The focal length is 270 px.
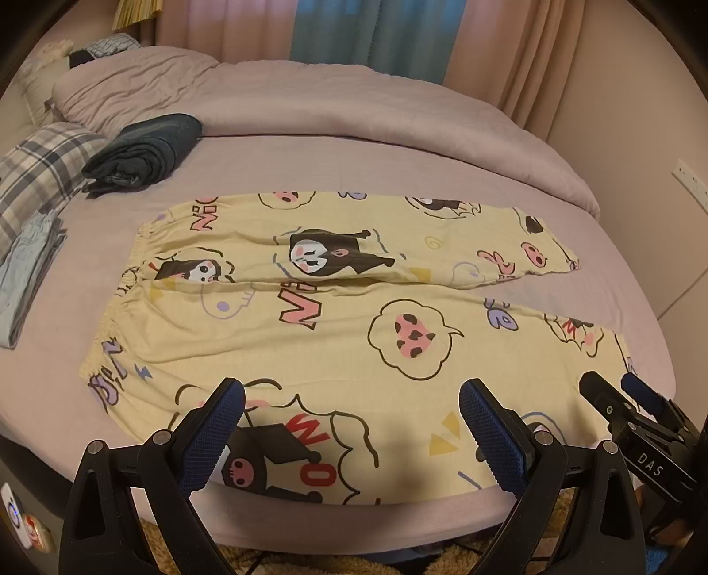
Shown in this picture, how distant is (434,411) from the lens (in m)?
0.20

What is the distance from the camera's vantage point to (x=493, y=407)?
0.09m

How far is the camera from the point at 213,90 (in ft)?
1.86

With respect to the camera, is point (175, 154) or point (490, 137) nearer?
point (175, 154)

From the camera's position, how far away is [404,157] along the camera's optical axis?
0.50 meters

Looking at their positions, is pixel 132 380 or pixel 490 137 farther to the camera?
pixel 490 137

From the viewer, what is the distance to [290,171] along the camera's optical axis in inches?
15.78

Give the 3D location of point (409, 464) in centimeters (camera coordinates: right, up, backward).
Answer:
(4.2, -12.0, -17.6)

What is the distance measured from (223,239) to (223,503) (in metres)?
0.27

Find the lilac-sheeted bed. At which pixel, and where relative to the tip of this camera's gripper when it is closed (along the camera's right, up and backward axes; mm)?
[336, 163], offset (-30, 282, -309)

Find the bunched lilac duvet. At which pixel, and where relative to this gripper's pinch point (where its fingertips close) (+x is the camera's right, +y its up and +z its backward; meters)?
(309, 102), offset (-0.094, 0.469, -0.340)

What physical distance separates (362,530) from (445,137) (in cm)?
68.4

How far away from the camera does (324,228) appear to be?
12.60 inches

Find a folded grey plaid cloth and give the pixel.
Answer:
[40,176]

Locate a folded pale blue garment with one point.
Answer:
(22, 274)

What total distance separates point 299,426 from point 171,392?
0.344ft

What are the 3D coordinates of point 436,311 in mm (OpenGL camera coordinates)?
(84, -8, -266)

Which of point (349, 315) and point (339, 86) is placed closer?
point (349, 315)

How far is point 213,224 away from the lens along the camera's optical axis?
29.9 centimetres

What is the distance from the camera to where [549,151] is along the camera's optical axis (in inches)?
26.35

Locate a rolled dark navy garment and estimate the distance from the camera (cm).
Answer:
[146,152], 30.3 cm

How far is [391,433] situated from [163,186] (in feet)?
1.57
